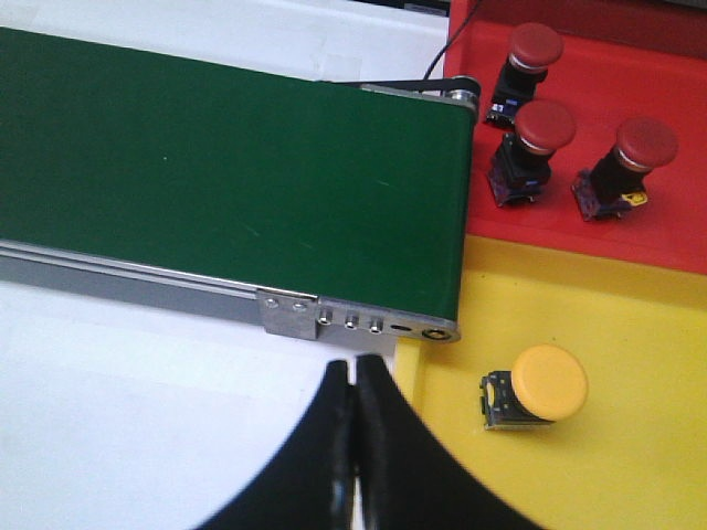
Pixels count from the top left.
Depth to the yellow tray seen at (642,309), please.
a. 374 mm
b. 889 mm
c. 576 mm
a
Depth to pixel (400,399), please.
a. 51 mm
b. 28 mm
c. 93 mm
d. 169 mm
c
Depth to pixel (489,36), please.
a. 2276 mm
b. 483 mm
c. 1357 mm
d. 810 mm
b
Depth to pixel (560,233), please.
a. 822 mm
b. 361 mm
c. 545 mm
b
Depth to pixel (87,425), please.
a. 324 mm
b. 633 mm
a
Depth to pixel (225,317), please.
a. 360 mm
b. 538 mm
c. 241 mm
a
